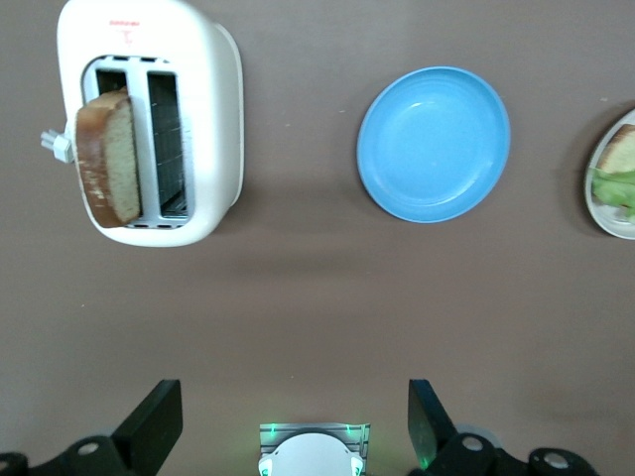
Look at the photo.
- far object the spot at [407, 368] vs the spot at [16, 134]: spot at [407, 368]
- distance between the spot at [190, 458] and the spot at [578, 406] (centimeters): 71.2
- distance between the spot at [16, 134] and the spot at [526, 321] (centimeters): 78.1
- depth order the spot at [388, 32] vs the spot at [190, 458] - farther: spot at [190, 458]
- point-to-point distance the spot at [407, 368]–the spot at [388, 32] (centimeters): 50.5
